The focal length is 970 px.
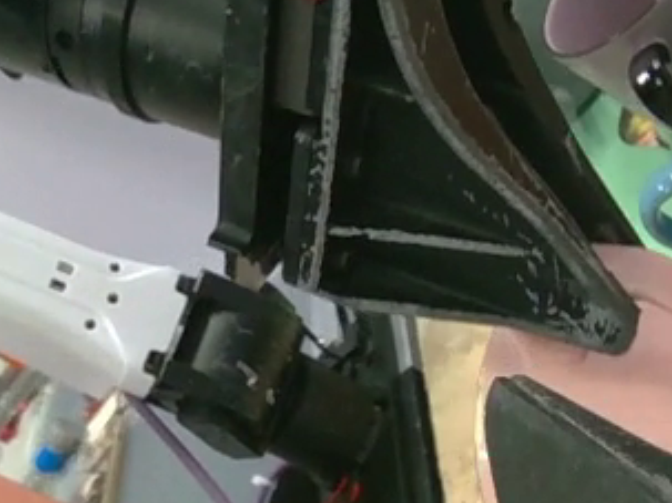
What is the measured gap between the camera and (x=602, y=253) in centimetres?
24.5

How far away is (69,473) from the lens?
3.392ft

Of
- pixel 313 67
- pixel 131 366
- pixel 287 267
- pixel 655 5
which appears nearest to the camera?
pixel 313 67

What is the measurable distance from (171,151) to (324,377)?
31.0 centimetres

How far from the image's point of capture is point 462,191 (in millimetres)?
228

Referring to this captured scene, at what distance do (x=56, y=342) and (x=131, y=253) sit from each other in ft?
1.227

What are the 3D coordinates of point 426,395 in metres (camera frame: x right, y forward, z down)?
(0.051, 0.576, 0.085)

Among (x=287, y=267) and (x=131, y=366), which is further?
(x=131, y=366)

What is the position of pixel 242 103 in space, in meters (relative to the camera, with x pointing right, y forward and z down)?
(-0.021, 0.216, -0.033)

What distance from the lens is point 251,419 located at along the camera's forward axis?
51.3 centimetres

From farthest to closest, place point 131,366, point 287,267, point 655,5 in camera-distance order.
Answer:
point 131,366
point 655,5
point 287,267

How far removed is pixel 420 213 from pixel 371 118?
2.7 centimetres

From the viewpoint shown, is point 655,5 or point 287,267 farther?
point 655,5

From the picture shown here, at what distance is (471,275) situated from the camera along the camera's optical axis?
0.789ft

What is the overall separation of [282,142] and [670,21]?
24.7cm

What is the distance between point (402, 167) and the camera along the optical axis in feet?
0.749

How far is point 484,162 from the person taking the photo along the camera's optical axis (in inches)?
8.56

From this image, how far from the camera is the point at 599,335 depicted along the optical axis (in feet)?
0.785

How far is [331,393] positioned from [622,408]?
31.7 cm

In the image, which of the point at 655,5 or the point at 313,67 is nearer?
the point at 313,67

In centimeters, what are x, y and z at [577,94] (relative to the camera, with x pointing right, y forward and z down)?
(13.4, 57.0, -8.8)

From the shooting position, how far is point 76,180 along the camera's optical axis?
2.642ft

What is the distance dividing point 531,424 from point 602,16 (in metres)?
0.363
